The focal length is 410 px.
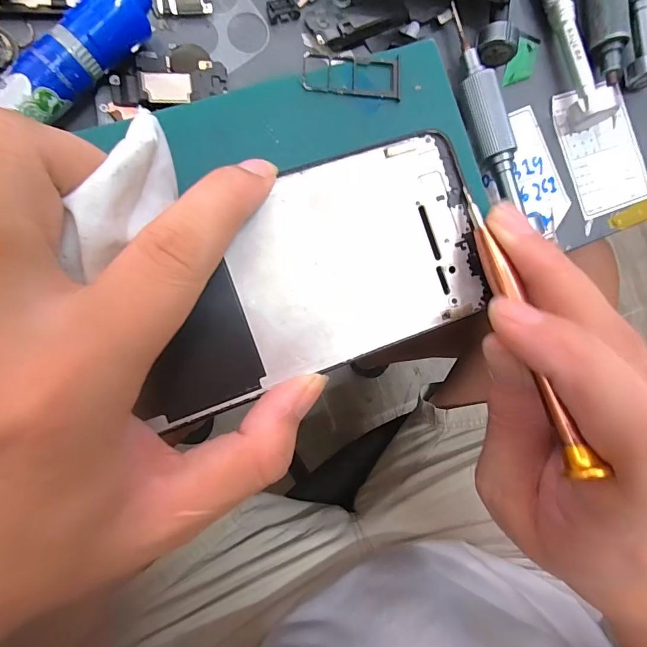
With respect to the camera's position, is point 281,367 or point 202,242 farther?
point 281,367

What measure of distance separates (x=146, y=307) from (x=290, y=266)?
0.057 m

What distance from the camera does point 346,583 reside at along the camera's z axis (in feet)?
1.155

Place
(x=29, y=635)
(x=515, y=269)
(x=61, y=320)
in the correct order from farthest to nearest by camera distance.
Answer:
(x=29, y=635) > (x=515, y=269) > (x=61, y=320)

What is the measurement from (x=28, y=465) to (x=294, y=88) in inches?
5.84

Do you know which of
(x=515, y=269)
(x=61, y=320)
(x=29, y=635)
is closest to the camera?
(x=61, y=320)

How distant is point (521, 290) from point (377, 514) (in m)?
0.359

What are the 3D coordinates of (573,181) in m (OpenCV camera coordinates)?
(0.118, -0.067, 0.192)

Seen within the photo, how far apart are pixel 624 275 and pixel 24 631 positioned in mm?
1288

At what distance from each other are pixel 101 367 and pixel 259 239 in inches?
2.74

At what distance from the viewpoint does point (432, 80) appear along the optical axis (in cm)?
16.4

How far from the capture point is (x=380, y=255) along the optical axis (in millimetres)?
156

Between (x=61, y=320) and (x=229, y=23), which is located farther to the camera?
(x=229, y=23)

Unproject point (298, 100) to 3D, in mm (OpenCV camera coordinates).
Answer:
(-9, -85, 155)

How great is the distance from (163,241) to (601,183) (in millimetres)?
200

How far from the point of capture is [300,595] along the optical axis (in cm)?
39.4

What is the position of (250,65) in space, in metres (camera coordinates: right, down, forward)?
(-0.031, -0.108, 0.169)

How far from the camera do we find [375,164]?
0.155 m

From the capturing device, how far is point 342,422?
89.4cm

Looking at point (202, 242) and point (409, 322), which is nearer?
point (202, 242)

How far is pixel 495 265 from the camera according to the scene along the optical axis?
144 mm

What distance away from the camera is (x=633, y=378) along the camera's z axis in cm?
11.0

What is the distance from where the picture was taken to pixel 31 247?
0.096 m
